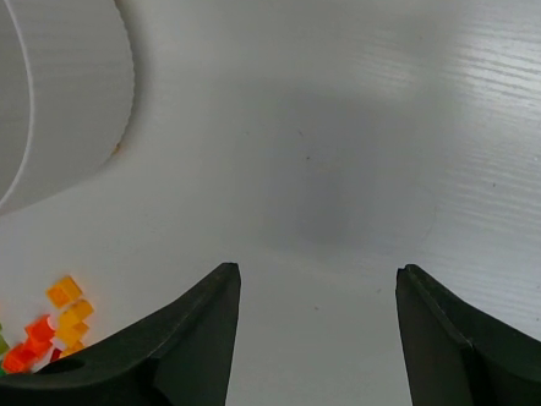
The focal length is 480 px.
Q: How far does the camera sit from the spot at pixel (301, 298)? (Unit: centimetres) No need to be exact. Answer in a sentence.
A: The z-distance from the camera to the spot at pixel (301, 298) is 30 centimetres.
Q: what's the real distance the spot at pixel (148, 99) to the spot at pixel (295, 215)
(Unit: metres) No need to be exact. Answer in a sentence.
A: As the crow flies, the spot at pixel (148, 99) to the spot at pixel (295, 215) is 0.11 metres.
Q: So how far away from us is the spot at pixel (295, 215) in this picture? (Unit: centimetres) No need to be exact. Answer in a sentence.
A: The spot at pixel (295, 215) sits 28 centimetres from the camera.
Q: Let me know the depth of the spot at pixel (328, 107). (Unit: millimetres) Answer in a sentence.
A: The distance between the lens and the spot at pixel (328, 107) is 258 millimetres.
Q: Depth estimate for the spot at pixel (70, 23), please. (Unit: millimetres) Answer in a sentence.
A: In camera coordinates, the spot at pixel (70, 23) has a depth of 218 millimetres.
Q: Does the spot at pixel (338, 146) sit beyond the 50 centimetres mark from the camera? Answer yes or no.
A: no
